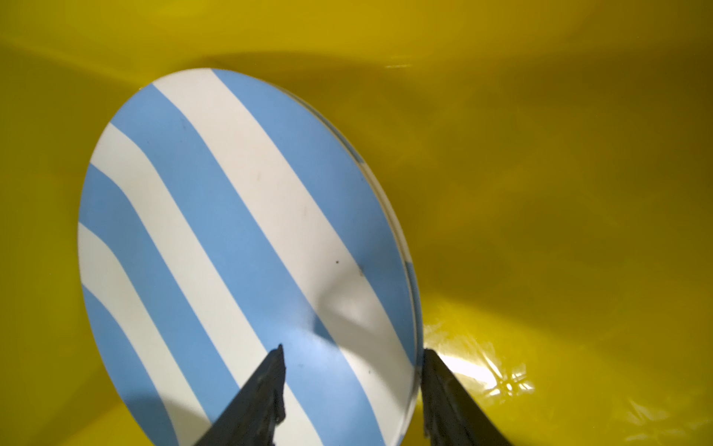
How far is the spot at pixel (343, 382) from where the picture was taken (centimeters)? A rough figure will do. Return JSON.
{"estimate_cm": 10}

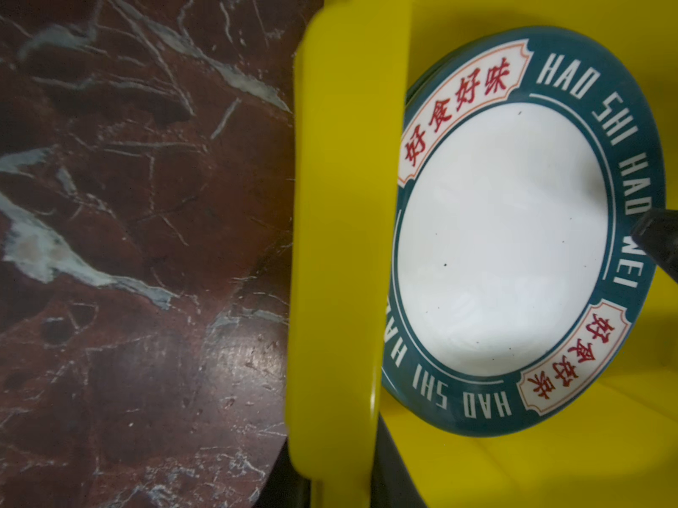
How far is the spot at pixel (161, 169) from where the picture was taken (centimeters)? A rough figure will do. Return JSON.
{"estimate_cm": 13}

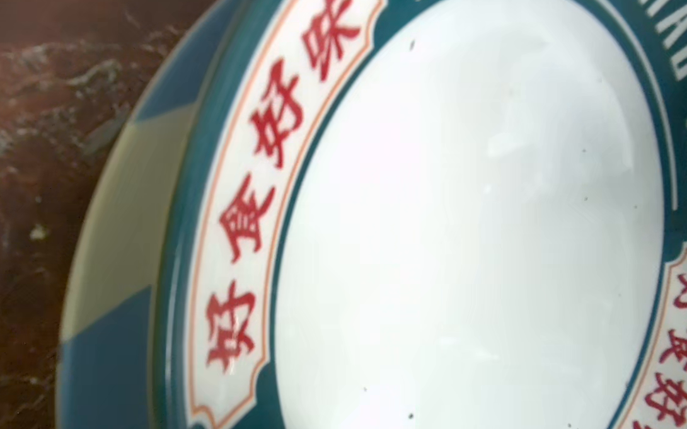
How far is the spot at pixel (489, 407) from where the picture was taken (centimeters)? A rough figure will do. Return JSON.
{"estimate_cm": 13}

